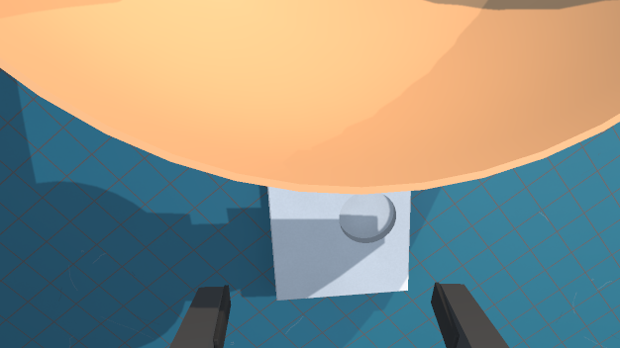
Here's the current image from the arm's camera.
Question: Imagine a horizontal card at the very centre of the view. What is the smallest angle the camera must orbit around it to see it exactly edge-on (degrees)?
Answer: 69°.

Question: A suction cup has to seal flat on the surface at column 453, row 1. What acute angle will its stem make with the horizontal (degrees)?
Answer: 46°.

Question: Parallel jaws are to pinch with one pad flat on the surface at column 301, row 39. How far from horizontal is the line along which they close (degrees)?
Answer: 46°.

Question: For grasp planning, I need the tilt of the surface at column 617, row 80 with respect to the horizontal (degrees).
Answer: 85°.

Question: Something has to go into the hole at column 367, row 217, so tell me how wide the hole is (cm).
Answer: 2 cm.

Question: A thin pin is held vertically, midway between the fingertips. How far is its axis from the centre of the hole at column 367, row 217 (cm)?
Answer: 2 cm.

